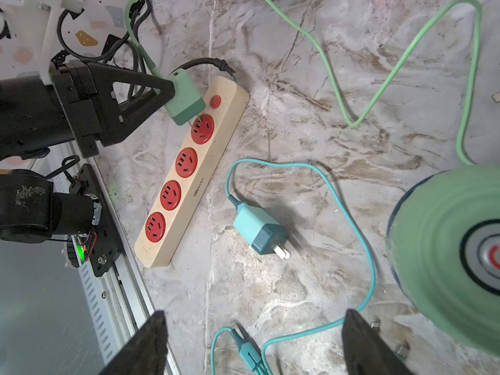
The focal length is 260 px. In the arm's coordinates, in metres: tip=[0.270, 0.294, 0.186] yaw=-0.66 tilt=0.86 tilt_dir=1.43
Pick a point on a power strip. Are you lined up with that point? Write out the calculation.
Power strip: at (226, 98)
Going straight down, the gripper lands at: (346, 281)
Offset right in the image ≈ -0.118 m
Offset up in the image ≈ 0.189 m
Image right, in the arm's axes = (cos(yaw), sin(yaw)) = (cos(-0.66), sin(-0.66)) = (0.790, -0.613)
Image up, in the arm's axes = (-sin(yaw), cos(yaw)) = (0.613, 0.790)
Move = offset right × image right + offset up × image up = -0.118 × (0.790, -0.613) + 0.189 × (0.613, 0.790) = (0.023, 0.222) m
Goal = tip + move = (0.270, 0.294) + (0.023, 0.222) = (0.293, 0.516) m
Length of the move = √(0.023² + 0.222²) = 0.223 m
Lined up (within 0.02 m)? 0.223 ≥ 0.02, so no
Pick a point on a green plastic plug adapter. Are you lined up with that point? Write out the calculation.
Green plastic plug adapter: at (185, 105)
Going straight down, the gripper lands at: (346, 281)
Offset right in the image ≈ -0.147 m
Offset up in the image ≈ 0.171 m
Image right, in the arm's axes = (cos(yaw), sin(yaw)) = (cos(-0.66), sin(-0.66)) = (0.790, -0.613)
Image up, in the arm's axes = (-sin(yaw), cos(yaw)) = (0.613, 0.790)
Move = offset right × image right + offset up × image up = -0.147 × (0.790, -0.613) + 0.171 × (0.613, 0.790) = (-0.011, 0.225) m
Goal = tip + move = (0.270, 0.294) + (-0.011, 0.225) = (0.259, 0.519) m
Length of the move = √((-0.011)² + 0.225²) = 0.225 m
Lined up (within 0.02 m)? 0.225 ≥ 0.02, so no
